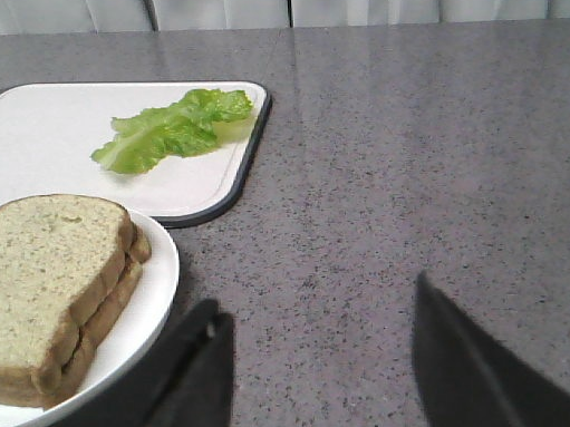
Suppose the gripper grabbed at its current spot and missed the lettuce; from the camera's view, was the miss to the left or right of the lettuce? Answer: Right.
If you push the lettuce sideways from its right side, as seen from the camera, does it move toward the gripper or away from the gripper? Answer: Away from the gripper.
